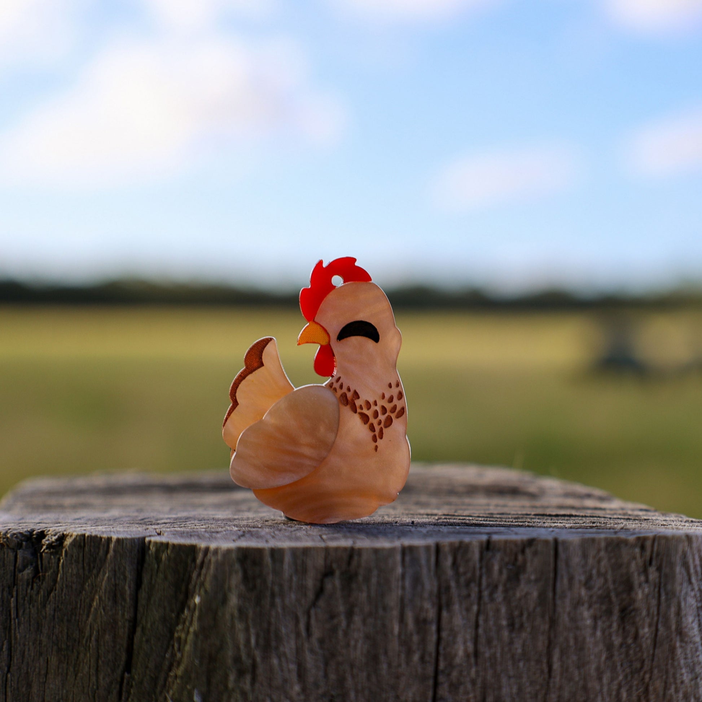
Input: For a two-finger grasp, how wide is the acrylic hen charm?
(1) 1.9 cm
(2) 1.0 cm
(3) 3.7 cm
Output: 3
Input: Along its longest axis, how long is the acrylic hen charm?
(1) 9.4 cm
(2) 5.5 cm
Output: 2
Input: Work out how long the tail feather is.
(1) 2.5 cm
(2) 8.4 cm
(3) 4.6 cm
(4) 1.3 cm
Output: 1
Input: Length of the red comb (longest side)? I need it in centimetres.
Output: 1.5 cm
